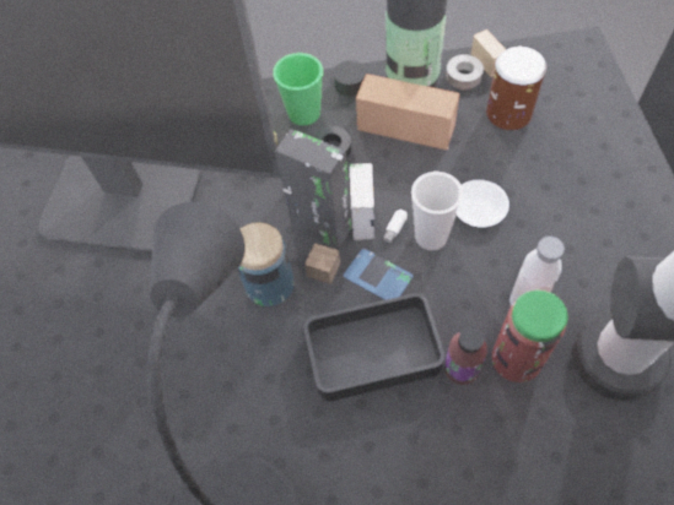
<question>depth from camera for the cup seen at column 297, row 76
Answer in centimetres. Reply in plain English.</question>
<answer>Around 106.9 centimeters.</answer>
<question>What's the spatial distance between pixel column 125, row 147 and pixel column 441, row 94, in centimetres? Reply in plain English.</question>
<answer>Best guess: 46.8 centimeters.</answer>
<question>what depth is the block seen at column 486, row 50 at
Answer in centimetres. Reply in plain English.</question>
<answer>Maybe 109.3 centimeters.</answer>
<question>Which of the two, pixel column 208, row 288 or pixel column 583, row 26, is further from the camera? Reply in plain English.</question>
<answer>Pixel column 583, row 26 is deeper.</answer>
